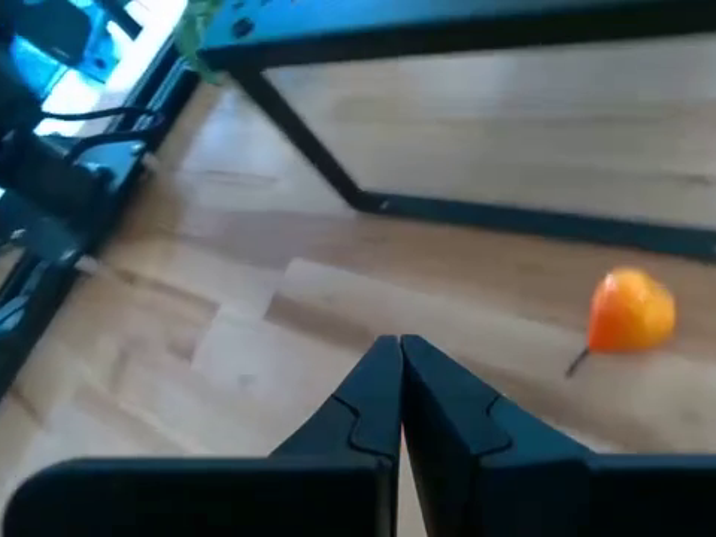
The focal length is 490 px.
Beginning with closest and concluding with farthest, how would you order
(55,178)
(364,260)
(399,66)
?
(364,260)
(399,66)
(55,178)

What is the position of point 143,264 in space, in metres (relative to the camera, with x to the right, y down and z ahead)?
(-0.170, -0.003, 0.385)

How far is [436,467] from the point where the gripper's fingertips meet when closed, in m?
0.037

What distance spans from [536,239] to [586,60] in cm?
11.7

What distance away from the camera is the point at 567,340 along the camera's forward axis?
21.3cm

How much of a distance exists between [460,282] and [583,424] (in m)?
0.087

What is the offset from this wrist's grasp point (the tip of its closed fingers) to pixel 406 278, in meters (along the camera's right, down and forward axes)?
(0.016, -0.013, 0.157)

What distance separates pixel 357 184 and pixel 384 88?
0.081 m

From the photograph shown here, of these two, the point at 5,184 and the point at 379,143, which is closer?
the point at 379,143

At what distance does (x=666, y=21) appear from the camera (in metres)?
0.109

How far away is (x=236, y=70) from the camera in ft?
0.663

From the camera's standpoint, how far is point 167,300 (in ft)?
1.155

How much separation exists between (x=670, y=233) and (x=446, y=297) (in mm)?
104

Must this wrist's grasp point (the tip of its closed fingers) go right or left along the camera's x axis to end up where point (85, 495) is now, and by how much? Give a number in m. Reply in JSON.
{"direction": "left", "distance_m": 0.031}

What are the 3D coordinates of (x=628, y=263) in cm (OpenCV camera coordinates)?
(12.1, -0.2, 21.5)

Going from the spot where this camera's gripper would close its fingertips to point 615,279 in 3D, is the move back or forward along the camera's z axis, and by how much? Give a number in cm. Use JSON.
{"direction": "forward", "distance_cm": 8.4}

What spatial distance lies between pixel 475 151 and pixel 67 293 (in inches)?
14.10

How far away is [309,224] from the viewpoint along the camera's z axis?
31.9 cm

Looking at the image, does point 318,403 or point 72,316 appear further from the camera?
point 72,316

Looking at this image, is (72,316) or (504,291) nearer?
(504,291)

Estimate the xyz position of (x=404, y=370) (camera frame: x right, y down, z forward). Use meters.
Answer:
(0.008, 0.018, 0.086)

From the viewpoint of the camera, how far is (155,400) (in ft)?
1.029

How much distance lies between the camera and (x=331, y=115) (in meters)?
0.358

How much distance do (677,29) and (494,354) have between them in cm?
15.0

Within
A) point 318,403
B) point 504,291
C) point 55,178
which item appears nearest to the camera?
point 504,291

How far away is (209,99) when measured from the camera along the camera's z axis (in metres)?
0.451

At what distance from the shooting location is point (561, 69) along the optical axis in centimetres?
27.9
